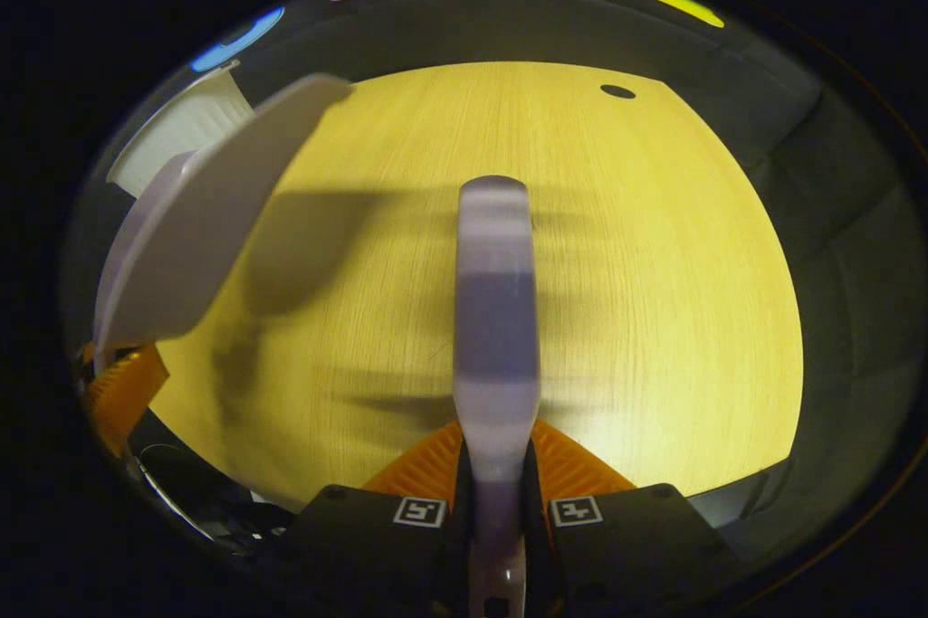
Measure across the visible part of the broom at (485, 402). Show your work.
Physical span ≈ 3.1 cm
Opposite edges: (454, 402), (537, 402)
Span in the image = 537 - 454 = 83 px
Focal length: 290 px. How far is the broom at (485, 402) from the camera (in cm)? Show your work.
Depth = focal length * physical span / span in the image = 290 * 3.1 / 83 = 10.8 cm
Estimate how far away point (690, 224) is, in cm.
19.3
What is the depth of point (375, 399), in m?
0.168
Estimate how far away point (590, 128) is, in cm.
22.8
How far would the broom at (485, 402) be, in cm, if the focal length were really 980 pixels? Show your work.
Depth = focal length * physical span / span in the image = 980 * 3.1 / 83 = 36.6 cm
